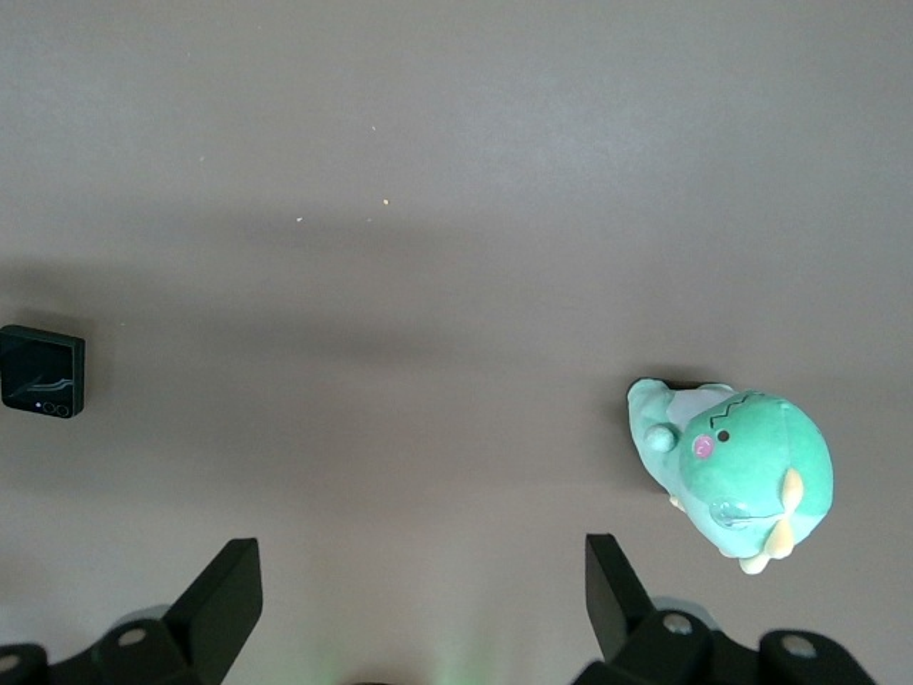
Is the separation between the plush near 739,460 and the tool tip below 20 centimetres? Write 1 for yes and 0 for no.
Answer:
0
